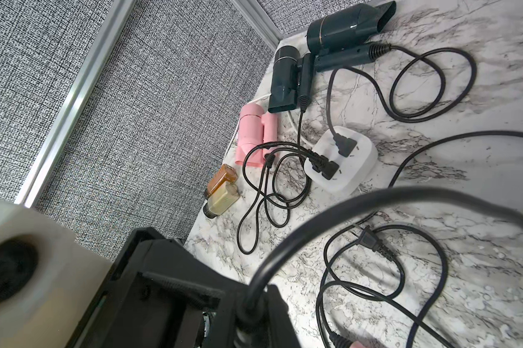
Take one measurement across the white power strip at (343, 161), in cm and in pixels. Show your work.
True size ≈ 10.3 cm
Edge pixels: (315, 144), (366, 176)
Size in pixels = √((366 - 315)² + (176 - 144)²) = 60 px
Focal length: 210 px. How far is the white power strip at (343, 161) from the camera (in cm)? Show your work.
Distance from the camera = focal length × true size / size in pixels = 210 × 10.3 / 60 = 36.0 cm
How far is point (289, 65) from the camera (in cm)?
51.4
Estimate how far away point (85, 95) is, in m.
0.497
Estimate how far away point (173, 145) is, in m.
0.667
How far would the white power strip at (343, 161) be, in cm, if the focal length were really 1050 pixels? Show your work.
Distance from the camera = focal length × true size / size in pixels = 1050 × 10.3 / 60 = 180.2 cm
